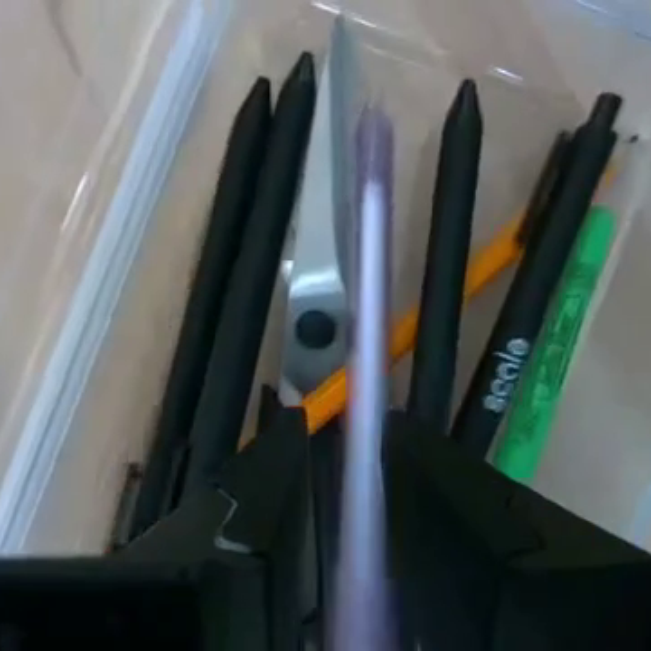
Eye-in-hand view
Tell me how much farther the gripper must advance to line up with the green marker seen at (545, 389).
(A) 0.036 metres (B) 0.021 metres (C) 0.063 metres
(A) 0.036 metres
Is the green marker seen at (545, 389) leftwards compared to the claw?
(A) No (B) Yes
(A) No
